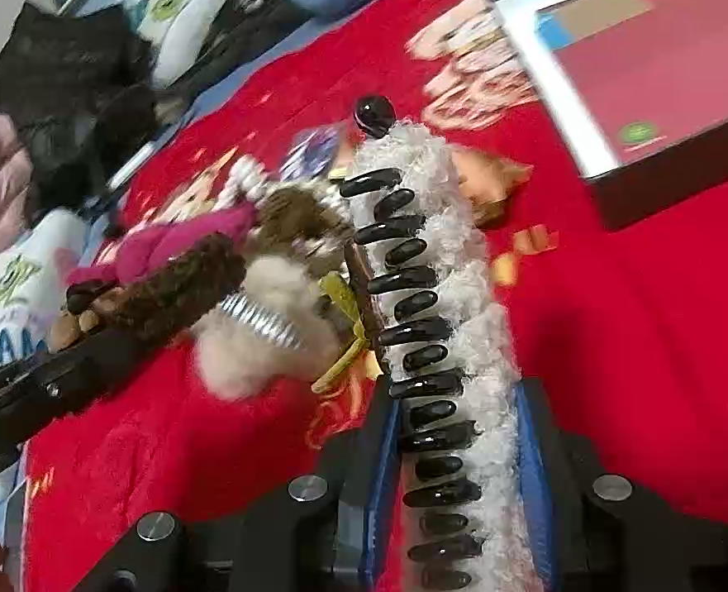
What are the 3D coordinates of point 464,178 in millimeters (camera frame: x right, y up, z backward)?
(57, 67, -281)

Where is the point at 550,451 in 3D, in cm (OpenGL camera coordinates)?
(3.3, -2.9, -8.6)

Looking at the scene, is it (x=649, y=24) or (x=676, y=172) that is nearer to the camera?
(x=676, y=172)

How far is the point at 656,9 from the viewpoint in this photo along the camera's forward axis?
11.45 inches

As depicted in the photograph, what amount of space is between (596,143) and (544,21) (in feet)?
0.600

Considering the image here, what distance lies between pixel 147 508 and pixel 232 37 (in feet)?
3.343

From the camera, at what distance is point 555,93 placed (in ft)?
1.014

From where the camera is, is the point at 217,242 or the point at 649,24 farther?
the point at 649,24

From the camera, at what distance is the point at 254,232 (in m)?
0.342

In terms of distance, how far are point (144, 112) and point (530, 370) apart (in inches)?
43.64

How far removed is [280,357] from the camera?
0.987ft

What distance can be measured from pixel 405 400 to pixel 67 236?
95.7 cm

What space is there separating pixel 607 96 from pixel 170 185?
639 millimetres

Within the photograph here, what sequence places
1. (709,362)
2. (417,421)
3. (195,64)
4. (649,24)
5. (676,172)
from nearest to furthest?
(417,421), (709,362), (676,172), (649,24), (195,64)

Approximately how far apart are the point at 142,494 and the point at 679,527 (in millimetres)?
377

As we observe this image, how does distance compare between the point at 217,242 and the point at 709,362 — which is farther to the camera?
the point at 217,242

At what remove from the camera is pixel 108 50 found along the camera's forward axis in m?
1.097

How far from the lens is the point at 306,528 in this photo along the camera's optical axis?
7.6 centimetres

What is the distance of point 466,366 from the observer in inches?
4.21

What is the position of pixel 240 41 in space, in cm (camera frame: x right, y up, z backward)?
(-29.3, 54.9, -100.7)

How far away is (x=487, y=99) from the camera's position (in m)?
0.360

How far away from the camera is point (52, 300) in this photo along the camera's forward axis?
0.750m

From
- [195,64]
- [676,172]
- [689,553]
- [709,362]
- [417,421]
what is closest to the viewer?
[689,553]
